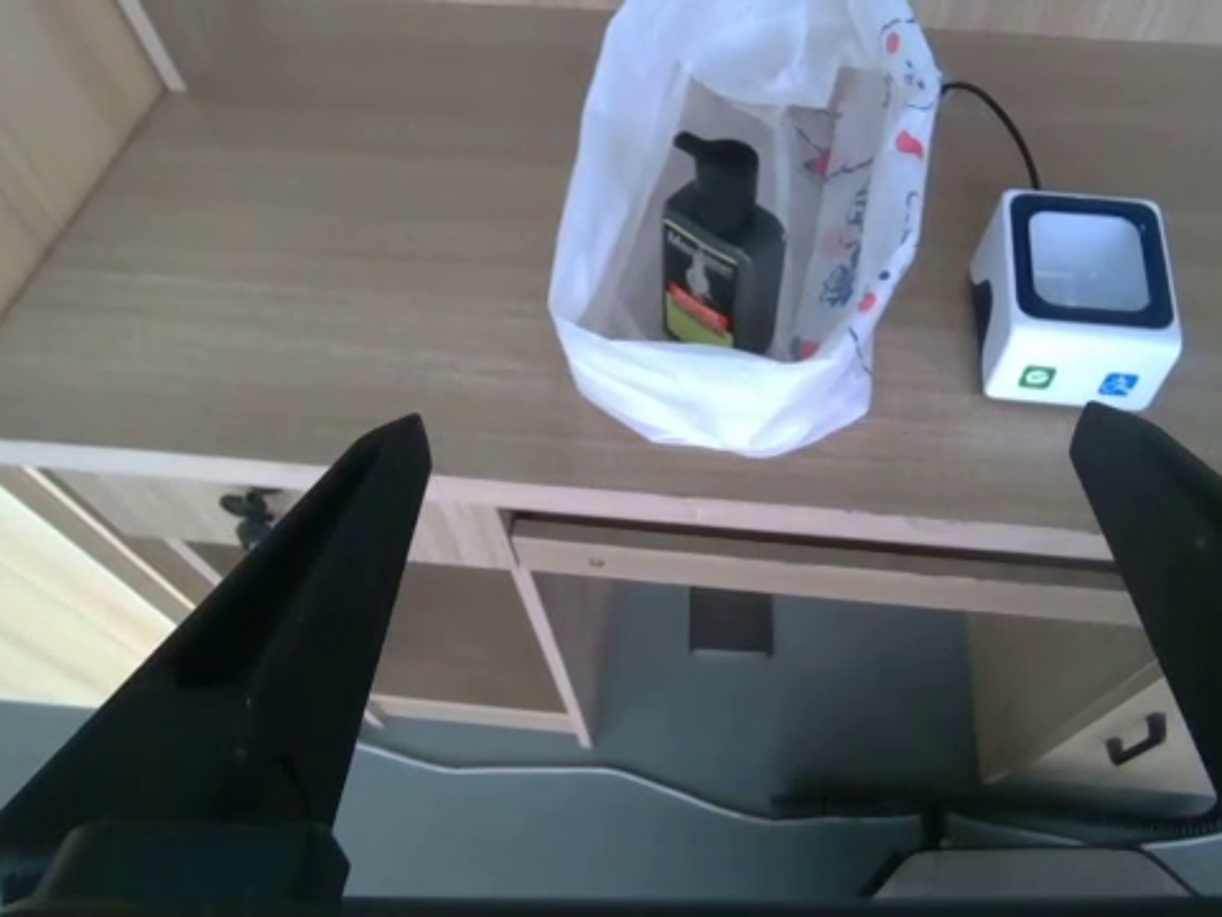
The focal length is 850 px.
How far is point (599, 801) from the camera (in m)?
1.017
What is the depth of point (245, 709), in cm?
8.0
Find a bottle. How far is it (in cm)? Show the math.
Pixel: (724, 233)
Endpoints: (666, 239), (782, 247)
Size in the image = sqrt((782 - 666)**2 + (247 - 239)**2) = 116 px
Real size ~ 6.0 cm
Distance from the camera = focal length * real size / size in the image = 850 * 6.0 / 116 = 44.0 cm
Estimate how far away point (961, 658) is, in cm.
110.6
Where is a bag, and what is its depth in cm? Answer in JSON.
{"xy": [803, 77], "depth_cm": 56.6}
